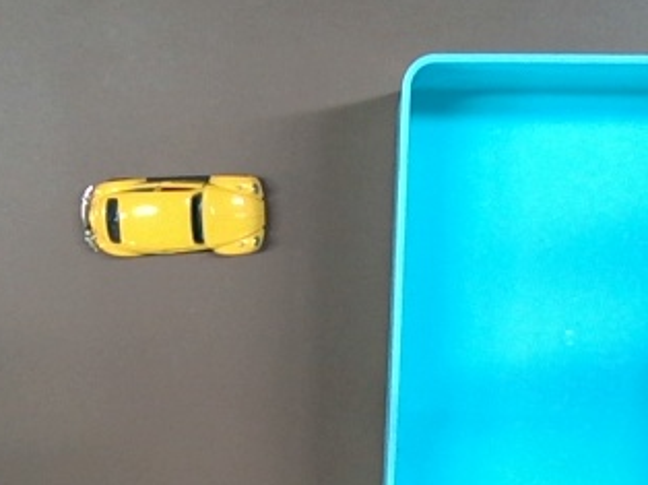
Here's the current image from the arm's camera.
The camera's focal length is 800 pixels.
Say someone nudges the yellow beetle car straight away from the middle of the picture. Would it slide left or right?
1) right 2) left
2) left
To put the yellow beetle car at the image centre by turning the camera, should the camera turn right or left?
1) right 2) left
2) left
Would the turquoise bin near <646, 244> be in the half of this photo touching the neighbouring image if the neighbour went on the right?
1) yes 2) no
1) yes
